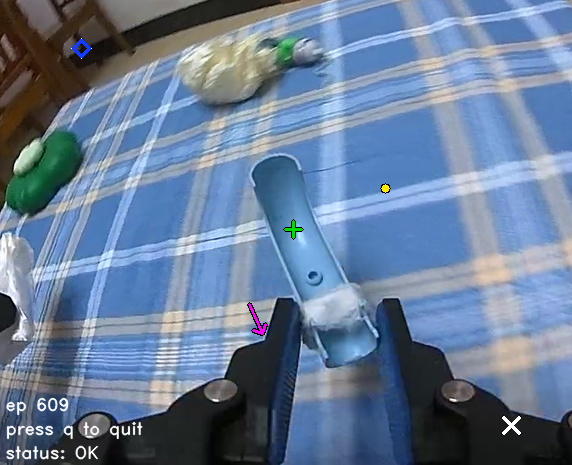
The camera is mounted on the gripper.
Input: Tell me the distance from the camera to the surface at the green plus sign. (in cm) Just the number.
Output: 15.1
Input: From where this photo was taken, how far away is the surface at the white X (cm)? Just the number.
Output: 6.4
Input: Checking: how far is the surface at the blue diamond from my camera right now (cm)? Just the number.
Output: 223.4
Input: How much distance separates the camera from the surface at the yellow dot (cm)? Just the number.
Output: 20.0
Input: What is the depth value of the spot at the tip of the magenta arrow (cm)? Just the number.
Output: 18.3
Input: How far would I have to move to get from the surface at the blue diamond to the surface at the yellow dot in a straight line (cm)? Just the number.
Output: 267.2
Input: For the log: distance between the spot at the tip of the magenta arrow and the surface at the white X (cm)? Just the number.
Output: 13.0
